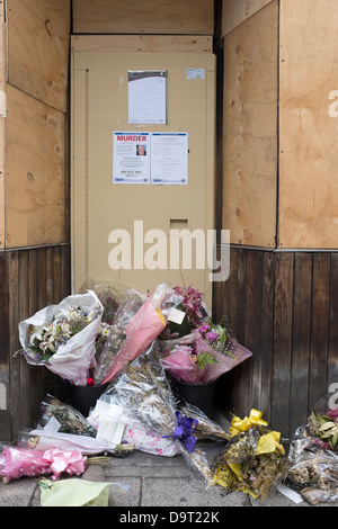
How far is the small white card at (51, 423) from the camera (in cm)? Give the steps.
Endpoints: (53, 415), (44, 430)
Physical size ~ 11.2 cm
Size in pixels = sqrt((53 - 44)**2 + (430 - 415)**2) = 17 px
Focal length ~ 440 px
Distance from the camera = focal length * physical size / size in pixels = 440 * 11.2 / 17 = 289.9 cm
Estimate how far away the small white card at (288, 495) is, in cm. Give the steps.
Endpoints: (278, 486), (302, 502)
Physical size ~ 15.7 cm
Size in pixels = sqrt((302 - 278)**2 + (502 - 486)**2) = 29 px
Distance from the camera = focal length * physical size / size in pixels = 440 * 15.7 / 29 = 238.2 cm
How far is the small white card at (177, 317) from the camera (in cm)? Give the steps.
Endpoints: (168, 313), (184, 318)
Physical size ~ 11.7 cm
Size in pixels = sqrt((184 - 168)**2 + (318 - 313)**2) = 17 px
Distance from the camera = focal length * physical size / size in pixels = 440 * 11.7 / 17 = 302.8 cm
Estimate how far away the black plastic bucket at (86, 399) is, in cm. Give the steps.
Endpoints: (70, 389), (105, 389)
Physical size ~ 24.3 cm
Size in pixels = 105 - 70 = 35 px
Distance from the camera = focal length * physical size / size in pixels = 440 * 24.3 / 35 = 305.5 cm
